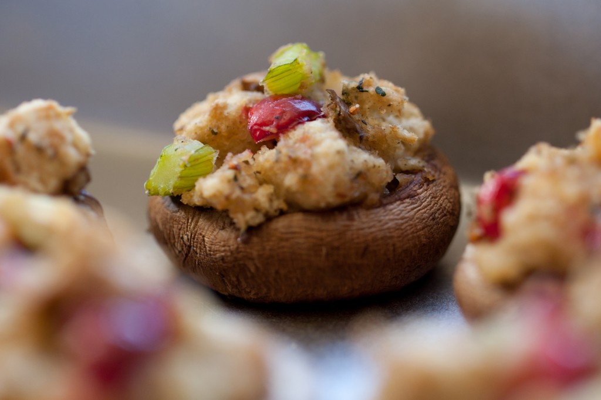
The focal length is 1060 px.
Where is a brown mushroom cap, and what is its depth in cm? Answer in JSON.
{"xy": [317, 242], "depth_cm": 14.8}
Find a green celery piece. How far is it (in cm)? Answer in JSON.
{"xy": [180, 167], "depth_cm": 15.2}
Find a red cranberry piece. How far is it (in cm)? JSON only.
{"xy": [118, 335], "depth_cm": 10.9}
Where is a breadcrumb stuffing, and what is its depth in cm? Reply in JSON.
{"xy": [305, 148], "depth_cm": 14.6}
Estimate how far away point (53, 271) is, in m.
0.11
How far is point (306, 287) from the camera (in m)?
0.15
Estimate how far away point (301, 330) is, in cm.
15.2
